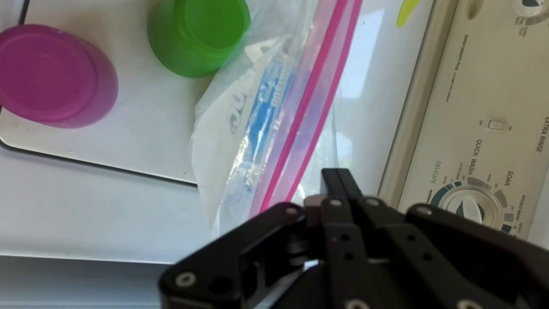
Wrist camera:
Pixel column 103, row 276 — depth? Tell me briefly. Maybe 348 millimetres.
How far is pixel column 191, row 216 away from pixel column 216, row 40? Tell me briefly. Around 187 millimetres.
Which is farther out, pixel column 421, row 268 or pixel column 53, row 295? Answer in a sentence. It's pixel column 53, row 295.
Which one is closer up, pixel column 191, row 216 or pixel column 367, row 285? Tell me briefly. Pixel column 367, row 285.
Pixel column 216, row 40 is how far from the camera? Tell me briefly. Depth: 225 millimetres.
How much is the distance from pixel column 99, row 267 to pixel column 421, row 268? Answer in a sentence. It's about 357 millimetres.
How far off is pixel column 99, row 267 from whoever took this picture? Answer in a sentence. It's about 341 millimetres away.
